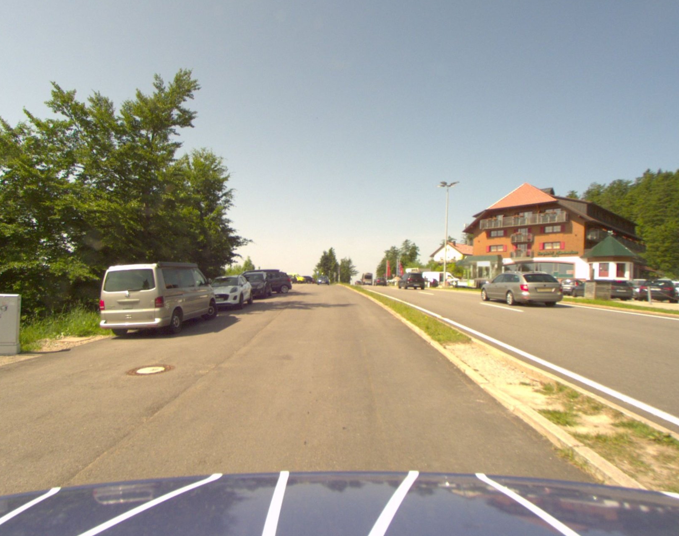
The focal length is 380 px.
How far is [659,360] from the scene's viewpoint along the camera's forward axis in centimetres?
746

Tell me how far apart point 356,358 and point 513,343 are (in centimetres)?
376

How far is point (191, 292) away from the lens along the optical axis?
11.2m

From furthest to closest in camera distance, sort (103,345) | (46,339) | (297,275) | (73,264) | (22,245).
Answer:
(297,275), (22,245), (73,264), (46,339), (103,345)

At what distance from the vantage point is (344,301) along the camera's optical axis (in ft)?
66.4

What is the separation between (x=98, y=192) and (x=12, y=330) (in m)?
7.28

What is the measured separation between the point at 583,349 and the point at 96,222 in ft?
46.5

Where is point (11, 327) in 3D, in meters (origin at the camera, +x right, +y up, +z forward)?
(-7.03, -1.27, 7.20)

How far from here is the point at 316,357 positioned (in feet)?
24.8

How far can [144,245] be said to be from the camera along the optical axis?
14172 mm

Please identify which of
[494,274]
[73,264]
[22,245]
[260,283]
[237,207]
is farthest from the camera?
[494,274]

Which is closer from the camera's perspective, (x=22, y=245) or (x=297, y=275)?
(x=22, y=245)

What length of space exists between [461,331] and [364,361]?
4269 mm

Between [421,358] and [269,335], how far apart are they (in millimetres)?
4221

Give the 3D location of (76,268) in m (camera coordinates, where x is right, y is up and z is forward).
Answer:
(-8.87, -0.02, 11.67)

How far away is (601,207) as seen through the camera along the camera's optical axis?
7345cm

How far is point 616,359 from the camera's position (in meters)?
7.53

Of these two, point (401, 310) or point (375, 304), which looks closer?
point (401, 310)

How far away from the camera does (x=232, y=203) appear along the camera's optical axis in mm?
24075

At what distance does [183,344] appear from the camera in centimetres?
902

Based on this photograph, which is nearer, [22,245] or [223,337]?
[223,337]

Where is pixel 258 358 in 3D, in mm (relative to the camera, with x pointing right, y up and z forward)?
(-1651, -1809, 7426)

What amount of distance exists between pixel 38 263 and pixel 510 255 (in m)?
77.2
